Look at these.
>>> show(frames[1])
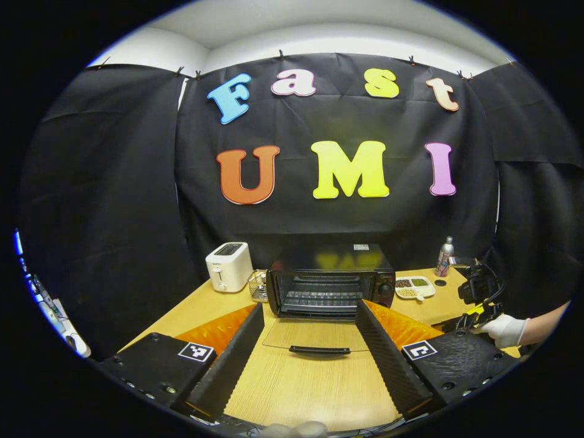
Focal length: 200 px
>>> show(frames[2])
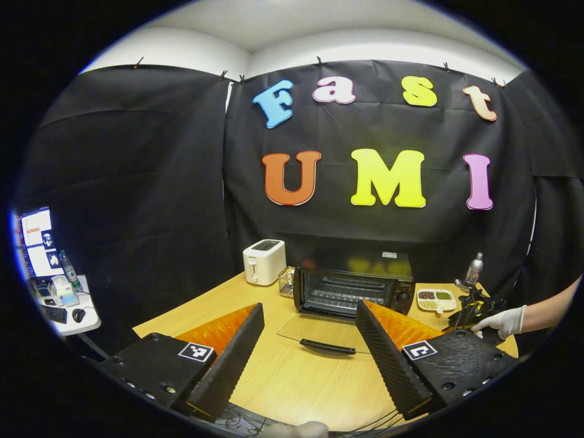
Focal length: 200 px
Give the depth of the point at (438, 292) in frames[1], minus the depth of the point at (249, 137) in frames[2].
-47.0 centimeters
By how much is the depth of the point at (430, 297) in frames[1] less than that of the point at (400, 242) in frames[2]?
26.3 centimeters
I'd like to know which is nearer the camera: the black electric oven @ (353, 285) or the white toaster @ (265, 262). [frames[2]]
the black electric oven
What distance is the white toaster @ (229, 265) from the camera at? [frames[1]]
60.4 centimeters
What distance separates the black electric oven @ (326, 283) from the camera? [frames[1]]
58.6 centimeters
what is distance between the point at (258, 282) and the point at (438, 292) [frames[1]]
61.0 centimeters
